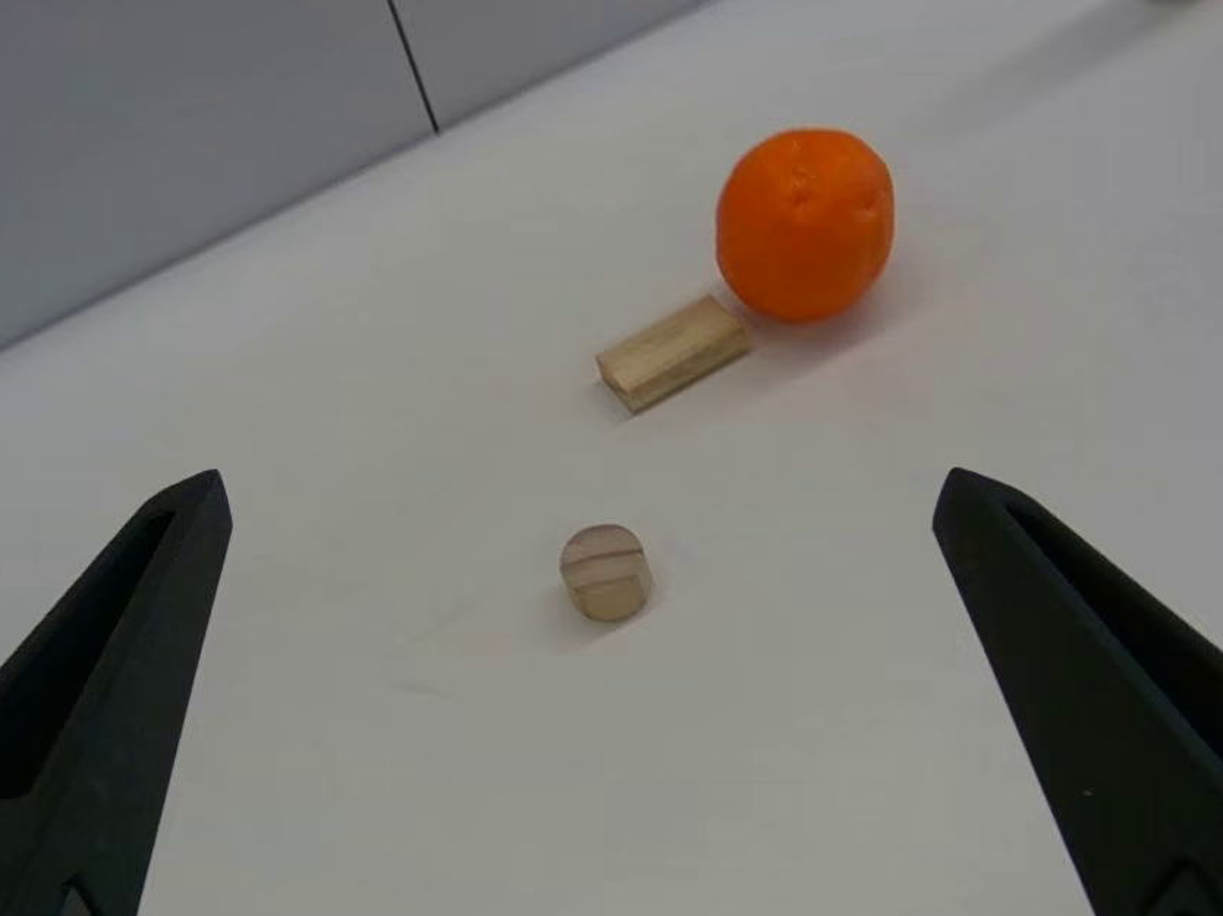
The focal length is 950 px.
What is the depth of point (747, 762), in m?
0.314
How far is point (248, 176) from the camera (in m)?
0.571
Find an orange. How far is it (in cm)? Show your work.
Position in the image: (807, 200)
Endpoints: (805, 129), (805, 321)
Size in pixels = 321 − 129 = 192 px
Real size ≈ 7.5 cm
Depth = focal length × real size / size in pixels = 950 × 7.5 / 192 = 37.1 cm
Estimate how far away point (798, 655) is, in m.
0.332
